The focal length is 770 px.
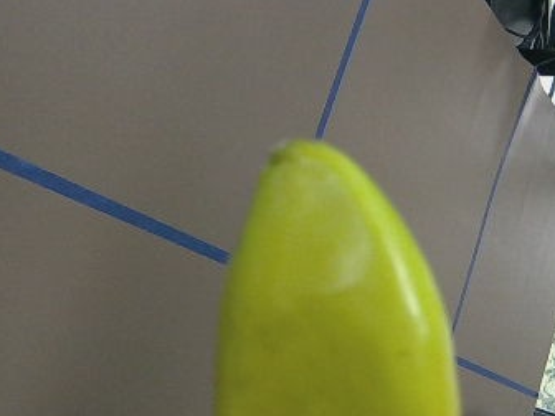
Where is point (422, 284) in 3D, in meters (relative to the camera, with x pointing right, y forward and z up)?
(0.026, 0.141, -0.014)

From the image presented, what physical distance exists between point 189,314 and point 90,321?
0.094 m

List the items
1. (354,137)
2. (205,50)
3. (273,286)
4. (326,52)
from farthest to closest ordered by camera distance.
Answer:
(354,137) > (326,52) > (205,50) > (273,286)

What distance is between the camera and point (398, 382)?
0.430 feet

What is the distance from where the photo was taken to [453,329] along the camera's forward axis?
97.6 centimetres

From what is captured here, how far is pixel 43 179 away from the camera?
1.529 ft

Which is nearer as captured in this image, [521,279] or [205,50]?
[205,50]

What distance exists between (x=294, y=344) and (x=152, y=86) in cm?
40.7

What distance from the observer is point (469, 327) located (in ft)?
3.330

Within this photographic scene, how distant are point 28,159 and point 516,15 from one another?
2.955 ft

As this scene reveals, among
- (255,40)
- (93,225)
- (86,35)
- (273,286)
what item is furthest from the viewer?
(255,40)

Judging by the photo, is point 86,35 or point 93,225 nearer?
point 86,35

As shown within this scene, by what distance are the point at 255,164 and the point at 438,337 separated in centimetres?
48.6

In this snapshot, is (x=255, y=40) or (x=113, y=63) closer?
(x=113, y=63)

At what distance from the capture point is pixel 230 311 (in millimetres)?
149

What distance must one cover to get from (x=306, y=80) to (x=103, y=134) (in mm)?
217

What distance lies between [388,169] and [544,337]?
615 mm

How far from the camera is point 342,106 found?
701mm

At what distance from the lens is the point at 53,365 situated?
49.9 centimetres

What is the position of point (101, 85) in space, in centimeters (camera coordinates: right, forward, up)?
(-11.3, 48.6, 7.9)

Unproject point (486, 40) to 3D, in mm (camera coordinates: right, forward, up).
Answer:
(248, 905, 199)

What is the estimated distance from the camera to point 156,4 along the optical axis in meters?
0.508

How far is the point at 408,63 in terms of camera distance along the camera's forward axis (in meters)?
0.775
